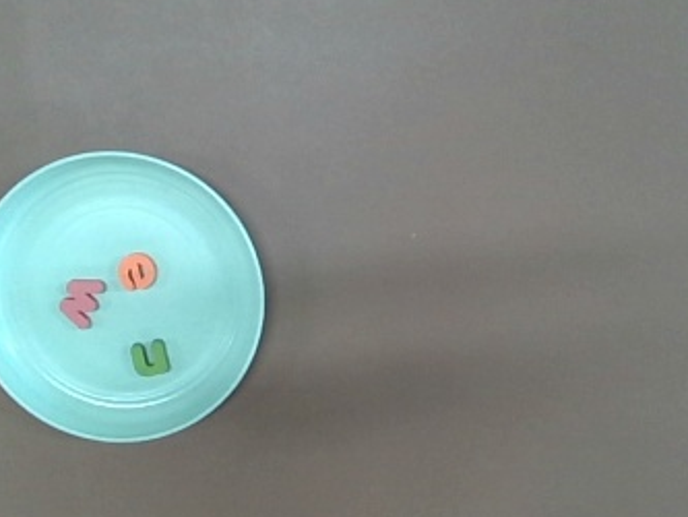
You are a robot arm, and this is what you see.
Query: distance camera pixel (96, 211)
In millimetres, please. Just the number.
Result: 532
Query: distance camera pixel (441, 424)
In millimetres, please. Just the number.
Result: 577
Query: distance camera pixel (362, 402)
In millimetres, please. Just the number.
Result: 571
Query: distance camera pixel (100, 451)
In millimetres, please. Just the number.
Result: 564
